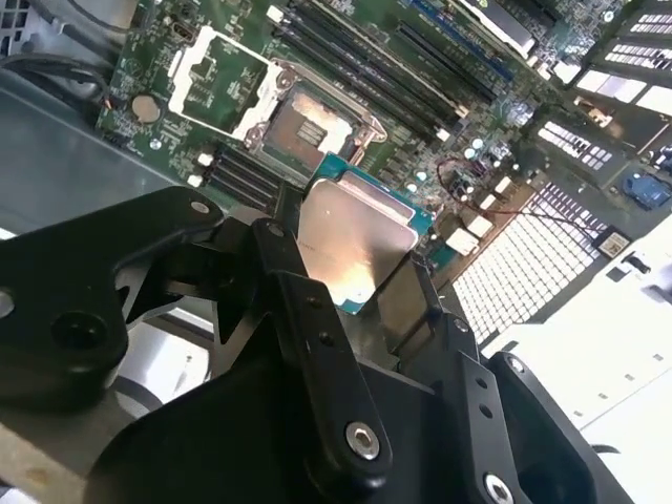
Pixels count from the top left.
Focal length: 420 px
<question>depth from camera for the held cpu seen at (353, 243)
Use centimeters. Round it. Number only.</question>
<answer>14</answer>
<question>is the spot at pixel (293, 162) closer than 70 centimeters to the camera</question>
<answer>yes</answer>
<question>Does the camera see the spot at pixel (147, 296) at a greater distance than the spot at pixel (217, 64)?</question>
<answer>no</answer>
